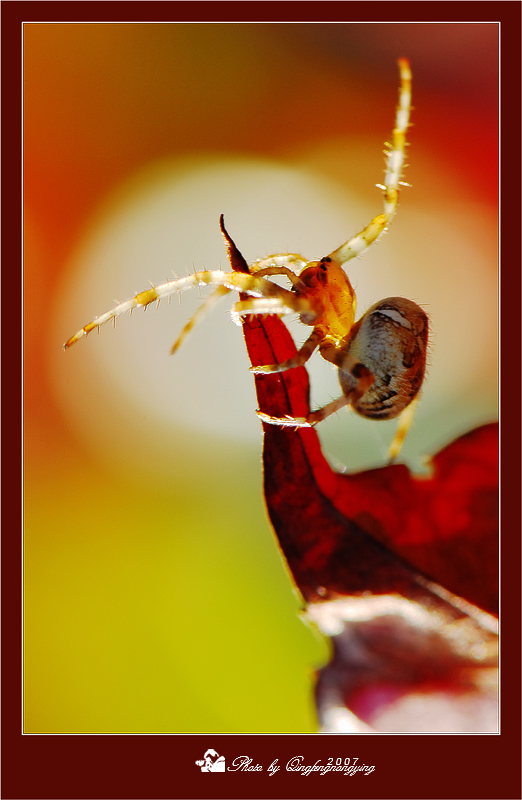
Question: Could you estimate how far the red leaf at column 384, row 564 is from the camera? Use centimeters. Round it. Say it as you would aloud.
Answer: Four centimetres.

